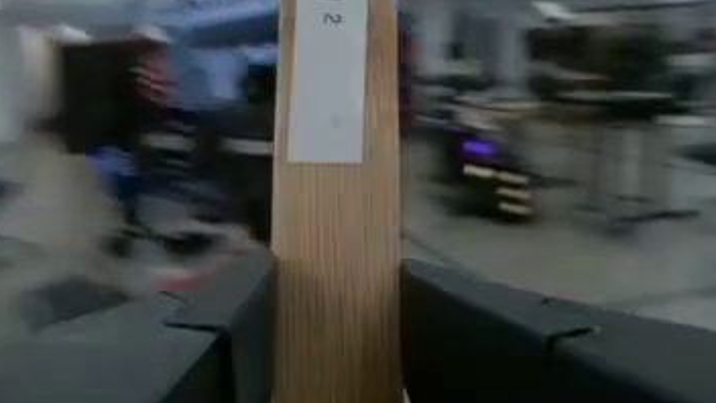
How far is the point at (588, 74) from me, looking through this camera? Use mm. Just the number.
5071
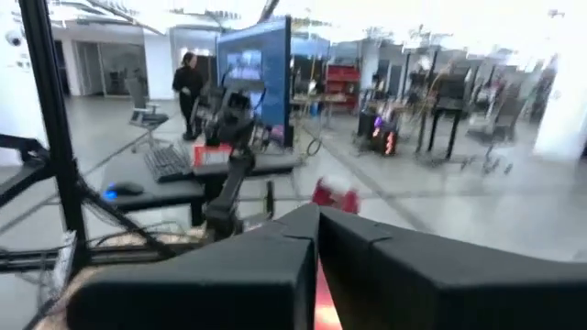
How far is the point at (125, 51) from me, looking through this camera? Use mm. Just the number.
4829
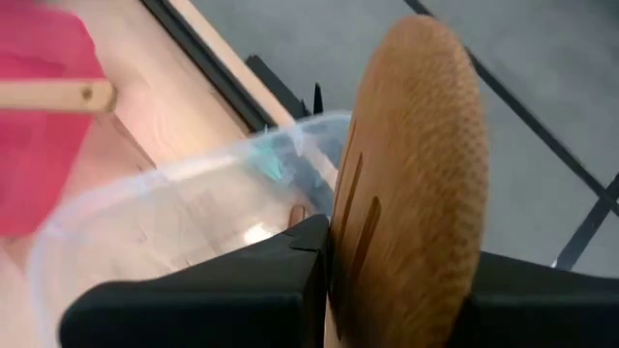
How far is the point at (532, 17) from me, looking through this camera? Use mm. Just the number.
1791
